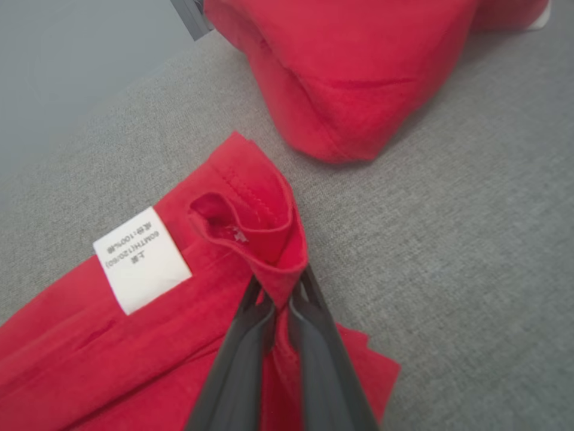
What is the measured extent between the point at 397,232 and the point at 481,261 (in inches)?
1.14

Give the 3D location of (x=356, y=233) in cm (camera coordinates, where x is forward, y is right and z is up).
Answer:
(11.8, 2.7, -0.7)

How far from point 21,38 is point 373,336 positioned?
25.09 inches

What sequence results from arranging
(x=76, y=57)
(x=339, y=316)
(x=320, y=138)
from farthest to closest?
1. (x=76, y=57)
2. (x=320, y=138)
3. (x=339, y=316)

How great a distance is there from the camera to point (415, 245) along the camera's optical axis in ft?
0.360

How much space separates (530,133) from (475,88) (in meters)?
0.034

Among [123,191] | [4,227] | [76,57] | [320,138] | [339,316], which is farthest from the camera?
[76,57]

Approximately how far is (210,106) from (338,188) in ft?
0.380

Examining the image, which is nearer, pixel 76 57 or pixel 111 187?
pixel 111 187

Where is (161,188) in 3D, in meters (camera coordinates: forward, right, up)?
(0.171, -0.073, 0.016)

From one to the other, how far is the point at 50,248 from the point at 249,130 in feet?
0.484

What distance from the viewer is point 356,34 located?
0.120 meters

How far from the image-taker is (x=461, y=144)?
12.6 centimetres

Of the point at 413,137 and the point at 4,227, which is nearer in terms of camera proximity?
the point at 413,137

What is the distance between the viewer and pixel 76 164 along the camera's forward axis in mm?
226

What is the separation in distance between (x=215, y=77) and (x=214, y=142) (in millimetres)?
70

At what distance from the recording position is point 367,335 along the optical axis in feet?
0.322

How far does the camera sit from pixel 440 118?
0.136 meters

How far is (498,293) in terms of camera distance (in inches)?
3.73

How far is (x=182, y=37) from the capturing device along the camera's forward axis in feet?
1.760

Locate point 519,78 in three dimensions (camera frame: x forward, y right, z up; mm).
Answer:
(137, 104, 62)

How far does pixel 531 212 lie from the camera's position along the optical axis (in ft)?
0.343
